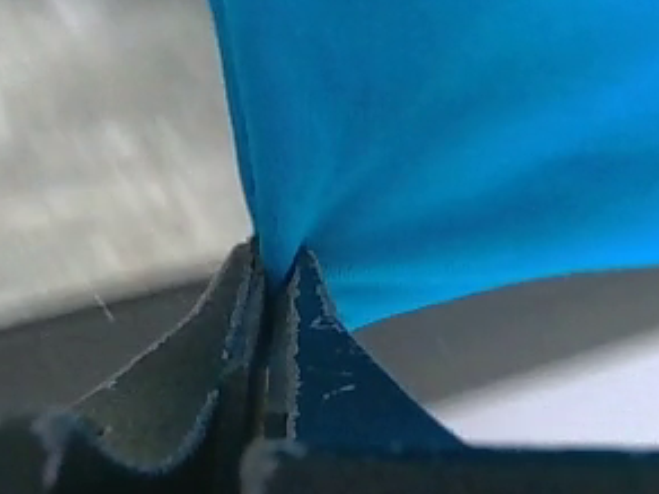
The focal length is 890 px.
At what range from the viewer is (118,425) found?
0.251ft

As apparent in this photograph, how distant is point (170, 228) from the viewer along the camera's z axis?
0.229 metres

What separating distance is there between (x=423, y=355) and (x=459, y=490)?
0.947 ft

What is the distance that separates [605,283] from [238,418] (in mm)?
276

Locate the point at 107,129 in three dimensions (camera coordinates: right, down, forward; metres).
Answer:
(-0.050, -0.026, 0.196)

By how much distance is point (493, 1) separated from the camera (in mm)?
180

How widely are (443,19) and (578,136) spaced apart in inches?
1.87

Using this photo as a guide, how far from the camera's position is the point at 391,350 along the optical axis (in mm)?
307

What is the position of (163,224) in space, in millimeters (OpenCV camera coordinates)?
(-43, -6, 227)

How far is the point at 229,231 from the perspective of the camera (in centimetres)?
23.9

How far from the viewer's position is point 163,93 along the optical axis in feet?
0.636

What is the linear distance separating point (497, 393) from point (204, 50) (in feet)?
0.749

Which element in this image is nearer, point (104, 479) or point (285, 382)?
point (104, 479)

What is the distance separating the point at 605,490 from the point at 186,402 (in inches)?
2.22

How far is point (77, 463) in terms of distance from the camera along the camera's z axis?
0.130 feet

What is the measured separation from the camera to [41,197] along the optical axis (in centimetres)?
20.4

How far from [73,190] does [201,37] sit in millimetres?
50

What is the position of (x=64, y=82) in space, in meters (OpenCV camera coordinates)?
(-0.056, -0.035, 0.182)

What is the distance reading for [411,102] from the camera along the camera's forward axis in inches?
7.05
